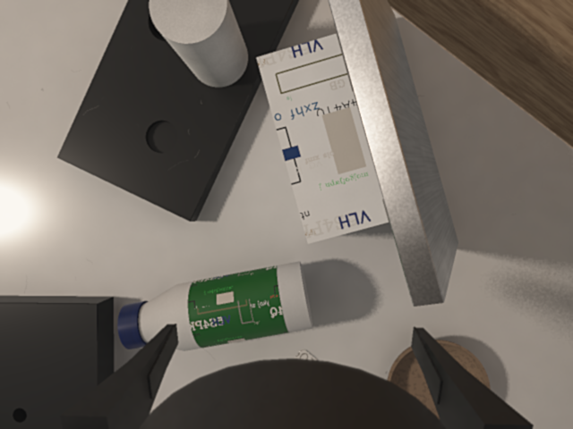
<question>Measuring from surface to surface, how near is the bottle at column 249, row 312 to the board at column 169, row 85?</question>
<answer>4.0 centimeters</answer>
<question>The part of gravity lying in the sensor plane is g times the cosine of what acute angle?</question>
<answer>87°</answer>
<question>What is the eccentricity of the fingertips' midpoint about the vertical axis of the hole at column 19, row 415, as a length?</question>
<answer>21.8 centimeters</answer>
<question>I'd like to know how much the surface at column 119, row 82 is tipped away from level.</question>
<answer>0°</answer>
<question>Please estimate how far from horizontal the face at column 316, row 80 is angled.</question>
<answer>0°</answer>
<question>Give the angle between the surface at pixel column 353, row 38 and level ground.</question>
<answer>24°</answer>
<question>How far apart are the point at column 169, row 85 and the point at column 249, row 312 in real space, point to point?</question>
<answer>16.2 centimeters</answer>
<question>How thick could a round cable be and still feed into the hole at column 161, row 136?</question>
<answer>2.3 centimeters</answer>
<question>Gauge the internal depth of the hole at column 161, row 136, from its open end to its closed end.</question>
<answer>0.4 centimeters</answer>
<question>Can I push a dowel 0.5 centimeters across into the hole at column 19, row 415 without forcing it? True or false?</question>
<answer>true</answer>
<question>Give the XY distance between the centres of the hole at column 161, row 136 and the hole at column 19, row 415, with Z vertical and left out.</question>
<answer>21.6 centimeters</answer>
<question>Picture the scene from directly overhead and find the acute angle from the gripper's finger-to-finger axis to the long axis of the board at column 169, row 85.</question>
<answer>65°</answer>
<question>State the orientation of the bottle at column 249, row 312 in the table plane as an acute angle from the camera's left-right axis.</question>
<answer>11°</answer>
